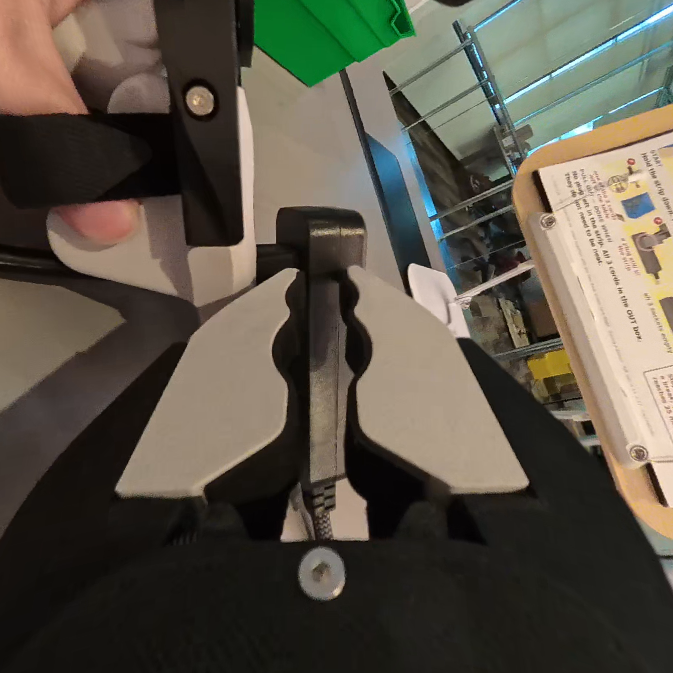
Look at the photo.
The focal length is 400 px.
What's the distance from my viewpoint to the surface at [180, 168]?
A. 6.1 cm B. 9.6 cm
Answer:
B.
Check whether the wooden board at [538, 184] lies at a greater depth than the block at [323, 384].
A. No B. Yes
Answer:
B.
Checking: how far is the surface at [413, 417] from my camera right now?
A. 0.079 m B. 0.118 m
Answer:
A.
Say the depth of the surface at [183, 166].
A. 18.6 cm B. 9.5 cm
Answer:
B.
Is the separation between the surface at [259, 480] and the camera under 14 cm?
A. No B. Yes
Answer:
B.
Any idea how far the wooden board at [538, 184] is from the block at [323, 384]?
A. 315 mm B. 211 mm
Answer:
A.
